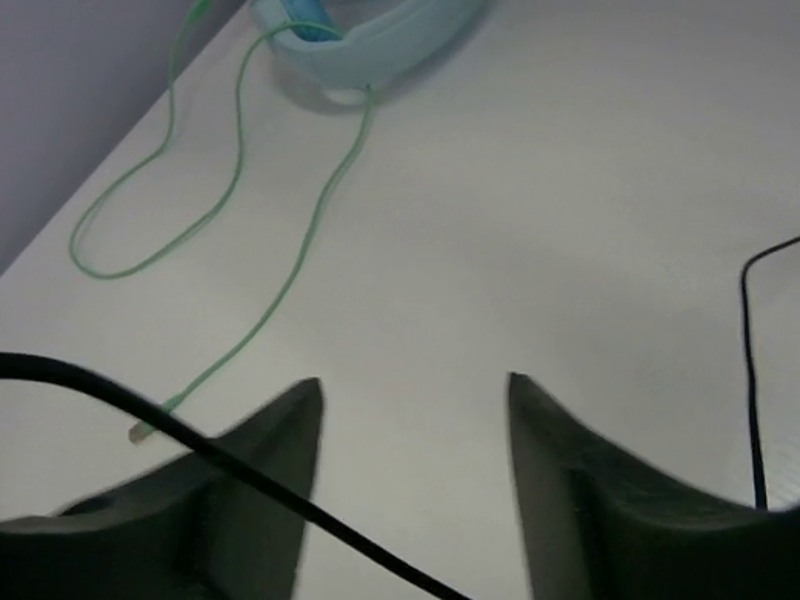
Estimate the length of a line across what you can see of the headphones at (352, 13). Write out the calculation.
Actual span ~ 17.1 cm
Endpoints: (253, 13), (476, 13)
Apparent span = 476 - 253 = 223 px
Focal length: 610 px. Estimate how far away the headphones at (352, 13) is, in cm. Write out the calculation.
Distance = focal length * actual span / apparent span = 610 * 17.1 / 223 = 46.8 cm
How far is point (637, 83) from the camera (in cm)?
37.7
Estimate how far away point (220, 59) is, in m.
0.608
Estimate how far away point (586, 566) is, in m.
0.067
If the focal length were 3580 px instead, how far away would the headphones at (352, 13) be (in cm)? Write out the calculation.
Distance = focal length * actual span / apparent span = 3580 * 17.1 / 223 = 274.5 cm
